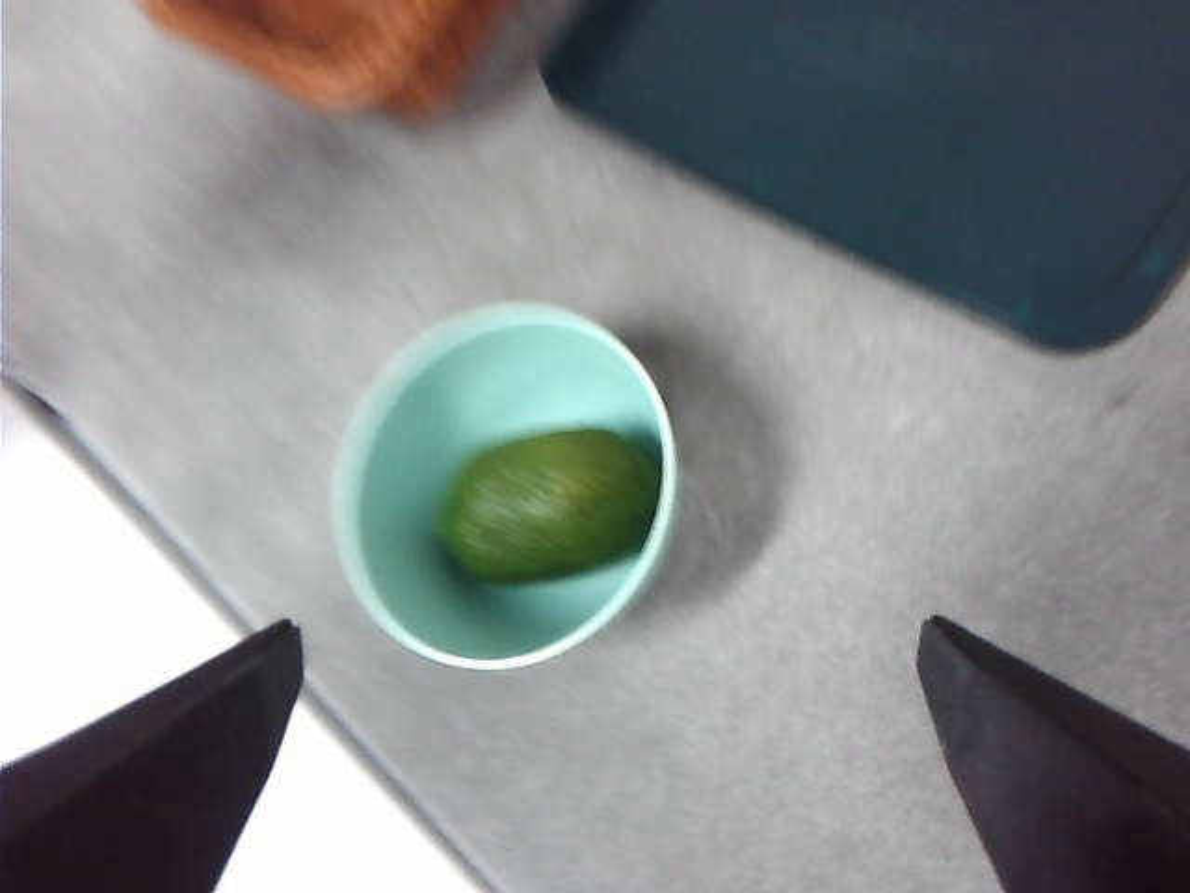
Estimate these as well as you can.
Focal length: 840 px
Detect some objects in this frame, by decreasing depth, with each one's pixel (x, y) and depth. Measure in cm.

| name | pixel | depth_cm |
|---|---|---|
| mint green bowl | [478, 378] | 30.7 |
| dark green tray | [1025, 162] | 29.2 |
| green avocado | [562, 503] | 27.3 |

